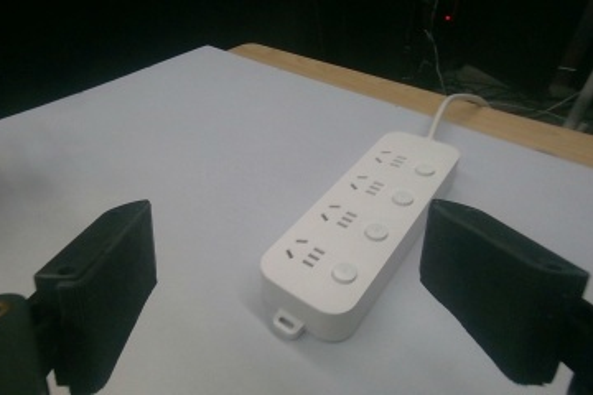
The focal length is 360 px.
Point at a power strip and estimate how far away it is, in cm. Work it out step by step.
Position in the image: (363, 224)
Opposite edges: (313, 205), (399, 263)
Apparent span = sqrt((399 - 313)^2 + (263 - 205)^2) = 104 px
Physical span: about 6.9 cm
Depth = focal length * physical span / apparent span = 360 * 6.9 / 104 = 23.9 cm
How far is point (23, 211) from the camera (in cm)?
34.1
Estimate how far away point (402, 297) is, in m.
0.231
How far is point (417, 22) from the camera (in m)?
1.540
